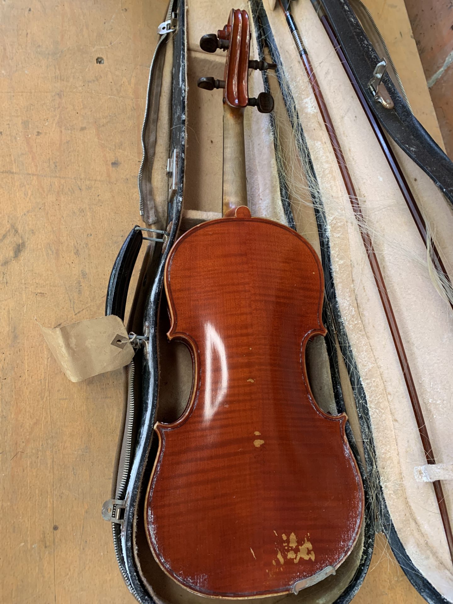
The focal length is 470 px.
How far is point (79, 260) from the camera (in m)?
0.597
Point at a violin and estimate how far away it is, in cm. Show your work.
Pixel: (250, 394)
Endpoints: (233, 9), (258, 593)
Size in pixels = √((258 − 233)² + (593 − 9)²) = 585 px
Physical size ≈ 56.7 cm
Depth = focal length × physical size ÷ size in pixels = 470 × 56.7 ÷ 585 = 45.6 cm
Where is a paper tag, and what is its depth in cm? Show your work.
Pixel: (90, 346)
Endpoints: (50, 348), (131, 345)
Size in pixels = √((131 − 50)² + (348 − 345)²) = 81 px
Physical size ≈ 8.2 cm
Depth = focal length × physical size ÷ size in pixels = 470 × 8.2 ÷ 81 = 47.6 cm
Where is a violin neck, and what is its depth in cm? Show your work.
Pixel: (233, 159)
Endpoints: (233, 107), (233, 208)
Size in pixels = 208 − 107 = 101 px
Physical size ≈ 12.0 cm
Depth = focal length × physical size ÷ size in pixels = 470 × 12.0 ÷ 101 = 55.8 cm
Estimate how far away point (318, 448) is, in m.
0.463
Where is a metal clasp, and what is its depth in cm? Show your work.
Pixel: (380, 86)
Endpoints: (377, 63), (386, 109)
Size in pixels = √((386 − 377)² + (109 − 63)²) = 47 px
Physical size ≈ 5.2 cm
Depth = focal length × physical size ÷ size in pixels = 470 × 5.2 ÷ 47 = 52.0 cm
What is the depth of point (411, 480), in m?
0.504
